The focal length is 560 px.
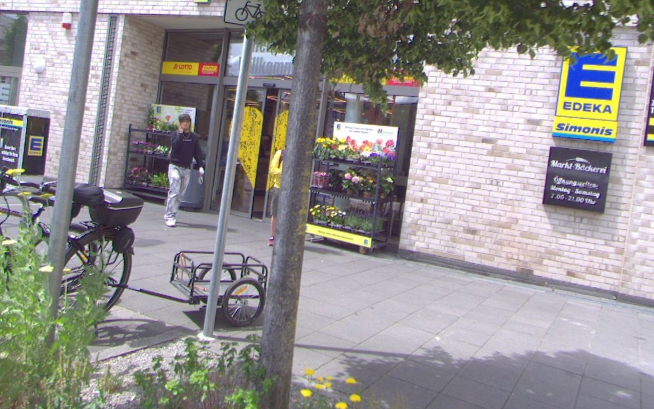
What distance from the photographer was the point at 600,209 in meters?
7.63

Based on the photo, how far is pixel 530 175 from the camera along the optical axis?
8103mm

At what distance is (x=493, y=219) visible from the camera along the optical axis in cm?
834

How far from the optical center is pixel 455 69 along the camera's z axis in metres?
3.55

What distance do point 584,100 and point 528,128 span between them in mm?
817

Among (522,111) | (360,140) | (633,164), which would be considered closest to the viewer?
(633,164)

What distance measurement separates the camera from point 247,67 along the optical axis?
36.1 ft

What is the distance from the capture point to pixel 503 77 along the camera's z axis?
8.19 m

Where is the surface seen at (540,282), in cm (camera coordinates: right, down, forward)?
(305, 105, 806)

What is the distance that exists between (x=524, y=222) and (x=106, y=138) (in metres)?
8.21

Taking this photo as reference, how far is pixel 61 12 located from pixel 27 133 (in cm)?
305

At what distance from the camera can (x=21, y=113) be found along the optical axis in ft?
33.8

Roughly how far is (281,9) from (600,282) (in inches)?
245

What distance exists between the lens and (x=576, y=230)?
789 cm

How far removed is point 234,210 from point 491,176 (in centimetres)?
564

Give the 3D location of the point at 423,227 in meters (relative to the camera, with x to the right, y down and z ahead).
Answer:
(1.49, 0.34, 8.73)

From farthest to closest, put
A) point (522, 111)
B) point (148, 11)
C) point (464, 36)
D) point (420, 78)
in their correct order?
1. point (148, 11)
2. point (522, 111)
3. point (420, 78)
4. point (464, 36)

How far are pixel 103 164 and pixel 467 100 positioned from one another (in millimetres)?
7408

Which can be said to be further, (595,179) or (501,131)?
(501,131)

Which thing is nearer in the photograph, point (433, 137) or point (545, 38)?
point (545, 38)

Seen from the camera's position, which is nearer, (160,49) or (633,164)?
(633,164)

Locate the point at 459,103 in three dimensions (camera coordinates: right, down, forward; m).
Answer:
(2.03, -1.49, 8.48)

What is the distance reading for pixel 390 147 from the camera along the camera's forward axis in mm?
9047
